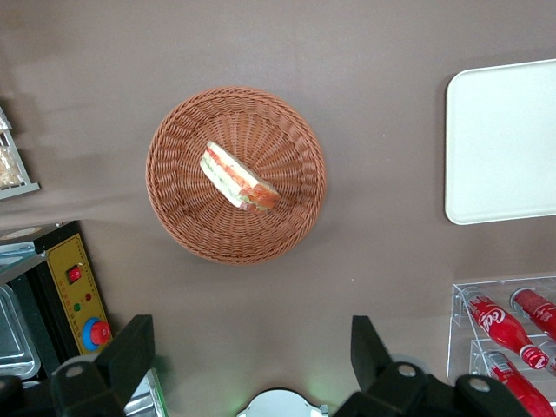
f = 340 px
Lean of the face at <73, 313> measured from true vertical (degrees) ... 0
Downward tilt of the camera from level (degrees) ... 75
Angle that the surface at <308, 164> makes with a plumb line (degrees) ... 34
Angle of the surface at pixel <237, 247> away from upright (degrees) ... 33
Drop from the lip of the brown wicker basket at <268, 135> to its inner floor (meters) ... 0.04
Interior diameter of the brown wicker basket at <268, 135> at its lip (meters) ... 0.27
